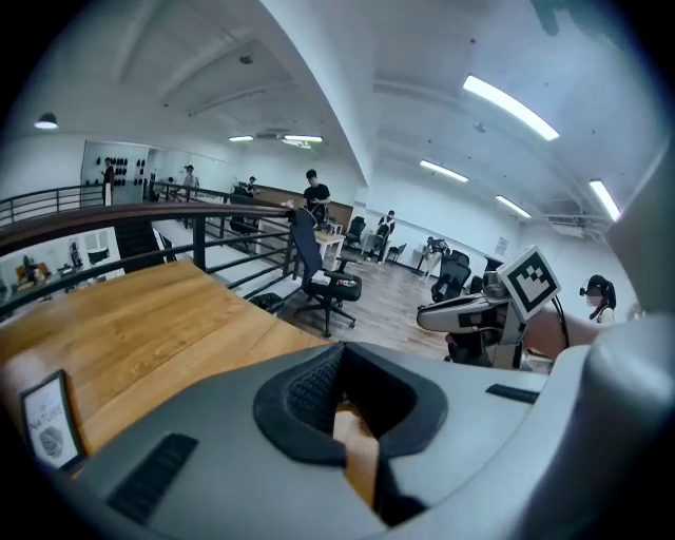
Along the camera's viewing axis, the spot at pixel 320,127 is 3.25m out.
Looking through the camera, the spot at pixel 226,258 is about 2.10m away.
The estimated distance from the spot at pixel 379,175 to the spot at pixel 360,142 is 2.21m.
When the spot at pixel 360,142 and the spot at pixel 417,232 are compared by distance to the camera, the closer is the spot at pixel 360,142.
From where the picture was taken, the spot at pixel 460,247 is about 4.25m away.
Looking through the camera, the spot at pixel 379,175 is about 4.28m away.
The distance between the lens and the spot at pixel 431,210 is 4.19m.
